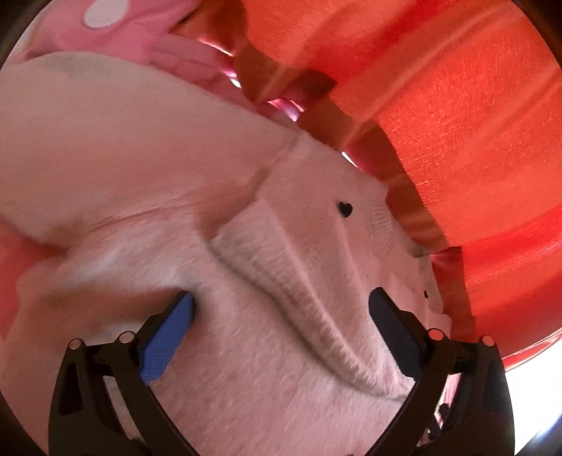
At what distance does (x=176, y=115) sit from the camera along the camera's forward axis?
0.132 m

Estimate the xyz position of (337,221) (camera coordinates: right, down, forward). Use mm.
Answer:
(51, -9, 192)

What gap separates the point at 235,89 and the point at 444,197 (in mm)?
295

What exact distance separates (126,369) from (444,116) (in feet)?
0.955

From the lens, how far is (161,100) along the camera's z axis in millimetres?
124

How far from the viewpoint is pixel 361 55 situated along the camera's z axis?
0.158 metres

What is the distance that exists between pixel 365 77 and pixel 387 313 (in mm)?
213

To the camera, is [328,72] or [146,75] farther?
[328,72]

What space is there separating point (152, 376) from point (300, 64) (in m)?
0.280

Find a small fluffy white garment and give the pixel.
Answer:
[298,281]

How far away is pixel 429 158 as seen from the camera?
0.626 feet

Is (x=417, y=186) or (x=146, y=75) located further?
(x=417, y=186)

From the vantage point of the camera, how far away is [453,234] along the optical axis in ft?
0.788

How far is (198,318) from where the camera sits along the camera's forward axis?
0.338ft

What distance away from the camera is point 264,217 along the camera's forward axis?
0.139m

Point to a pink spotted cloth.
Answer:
(141, 28)

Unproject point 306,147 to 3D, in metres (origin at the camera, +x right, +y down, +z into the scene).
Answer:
(0.026, -0.085, 0.209)

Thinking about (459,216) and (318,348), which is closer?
(318,348)

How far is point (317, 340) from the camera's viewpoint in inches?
5.03
